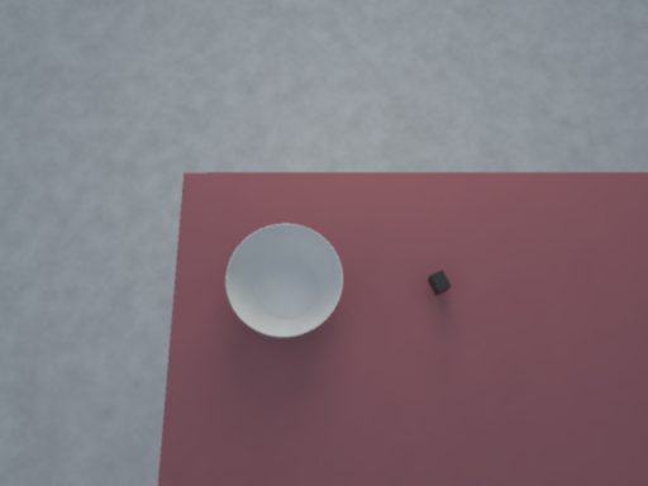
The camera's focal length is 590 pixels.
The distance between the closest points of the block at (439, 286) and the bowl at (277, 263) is 122 mm.
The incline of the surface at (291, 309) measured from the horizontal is 0 degrees.
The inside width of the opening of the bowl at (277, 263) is 149 mm.
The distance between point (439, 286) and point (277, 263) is 224 mm.
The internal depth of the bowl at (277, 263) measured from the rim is 51 mm.
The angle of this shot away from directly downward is 19 degrees.
